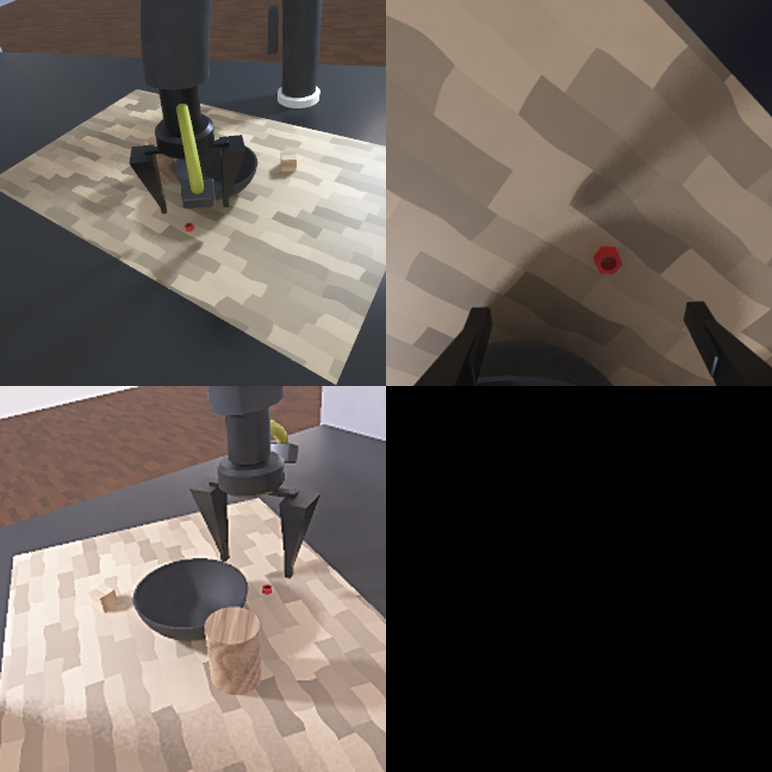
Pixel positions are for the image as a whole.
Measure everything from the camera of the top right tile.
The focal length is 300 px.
dist the nut located at column 610, row 265 to point column 550, row 52 (inches) = 4.2
depth order the nut located at column 610, row 265 vs point column 585, row 14 - farther = nut located at column 610, row 265
distance from camera to point column 468, row 218 (inches) = 5.8
Euclidean point column 762, row 159–point column 594, row 326 (inches) = 5.1
dist point column 468, row 218 to point column 446, row 194 (inches) = 0.6
